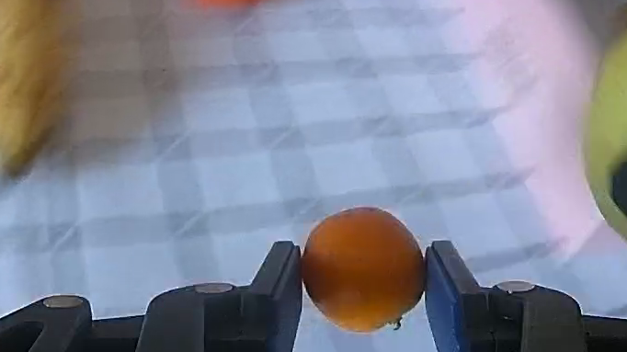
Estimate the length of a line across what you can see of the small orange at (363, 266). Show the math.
Physical size ≈ 2.7 cm
Edge pixels: (363, 208), (363, 331)
Apparent size = 331 - 208 = 123 px
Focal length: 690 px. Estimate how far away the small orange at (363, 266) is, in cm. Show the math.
Depth = focal length · physical size / apparent size = 690 · 2.7 / 123 = 15.1 cm
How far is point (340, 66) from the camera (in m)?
0.34
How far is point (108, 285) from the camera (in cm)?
22.6
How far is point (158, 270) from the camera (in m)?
0.23
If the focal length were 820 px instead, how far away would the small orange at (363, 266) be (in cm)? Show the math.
Depth = focal length · physical size / apparent size = 820 · 2.7 / 123 = 18.0 cm
